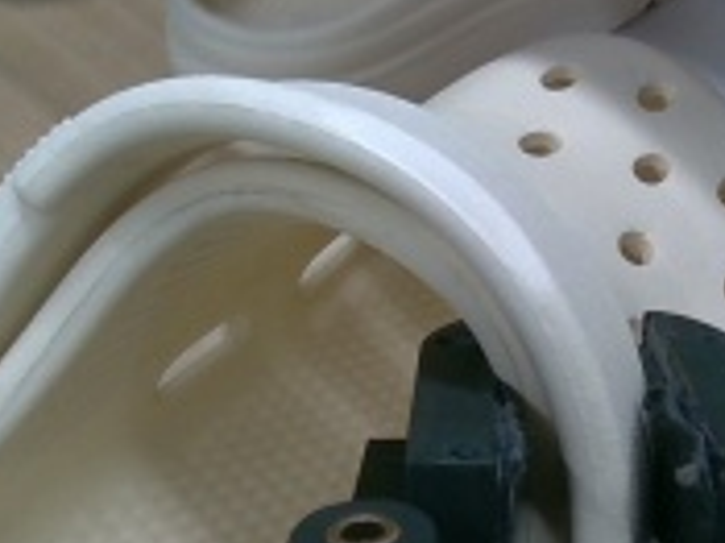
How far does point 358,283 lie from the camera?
171 mm

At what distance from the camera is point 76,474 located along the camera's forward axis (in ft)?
0.520

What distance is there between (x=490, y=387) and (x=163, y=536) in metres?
0.097

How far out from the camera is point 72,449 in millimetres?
153

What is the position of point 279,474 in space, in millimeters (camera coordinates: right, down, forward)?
(-15, 38, 169)

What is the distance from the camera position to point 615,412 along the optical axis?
85 mm

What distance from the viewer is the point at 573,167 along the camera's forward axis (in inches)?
6.49

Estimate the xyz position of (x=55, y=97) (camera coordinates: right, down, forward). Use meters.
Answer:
(-0.104, -0.059, 0.337)

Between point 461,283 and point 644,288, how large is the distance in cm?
6.9

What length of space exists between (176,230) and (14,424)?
0.036 meters

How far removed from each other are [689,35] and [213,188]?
0.811 feet

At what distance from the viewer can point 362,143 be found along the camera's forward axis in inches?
3.67

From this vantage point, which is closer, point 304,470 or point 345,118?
point 345,118

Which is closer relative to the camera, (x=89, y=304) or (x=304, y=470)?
(x=89, y=304)

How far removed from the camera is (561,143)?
168mm

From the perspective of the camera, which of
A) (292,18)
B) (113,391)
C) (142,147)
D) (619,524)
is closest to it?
(619,524)

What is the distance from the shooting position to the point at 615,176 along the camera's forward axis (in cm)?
16.4

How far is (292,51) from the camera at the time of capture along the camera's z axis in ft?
0.783

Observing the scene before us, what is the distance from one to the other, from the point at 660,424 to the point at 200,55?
0.193 metres

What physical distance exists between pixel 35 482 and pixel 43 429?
0.016 metres

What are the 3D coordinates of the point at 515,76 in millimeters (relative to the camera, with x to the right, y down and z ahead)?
(31, -38, 178)

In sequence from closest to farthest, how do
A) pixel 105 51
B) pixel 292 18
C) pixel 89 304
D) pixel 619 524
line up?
pixel 619 524
pixel 89 304
pixel 292 18
pixel 105 51
